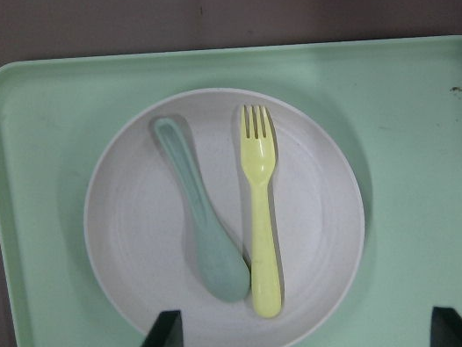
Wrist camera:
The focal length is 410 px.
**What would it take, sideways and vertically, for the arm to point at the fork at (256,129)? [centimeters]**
Left by 2.6 centimetres, then up by 7.5 centimetres

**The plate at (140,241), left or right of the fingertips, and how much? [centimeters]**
Left by 11.7 centimetres

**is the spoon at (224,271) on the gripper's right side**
No

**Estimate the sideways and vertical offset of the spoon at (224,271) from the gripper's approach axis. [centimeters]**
Left by 5.2 centimetres, then down by 3.5 centimetres

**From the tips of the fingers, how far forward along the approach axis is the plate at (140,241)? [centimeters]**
Approximately 15.5 centimetres

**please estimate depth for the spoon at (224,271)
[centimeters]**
Approximately 31.6 centimetres

